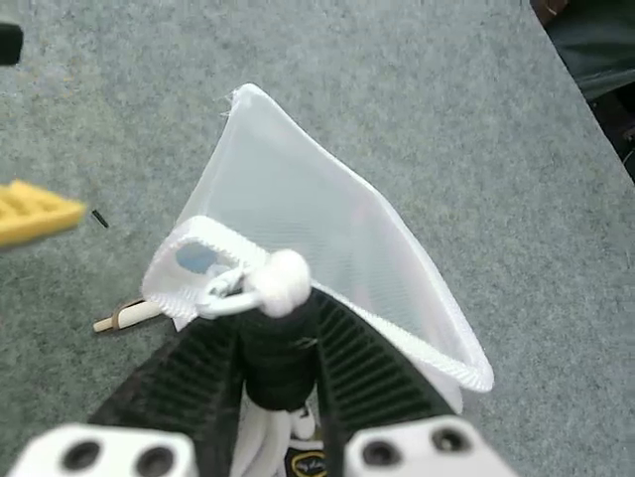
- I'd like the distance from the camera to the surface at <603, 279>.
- 384 mm
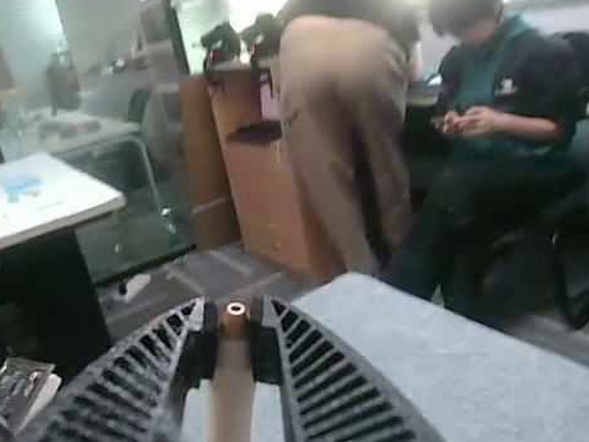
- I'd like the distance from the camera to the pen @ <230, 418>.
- 134 mm
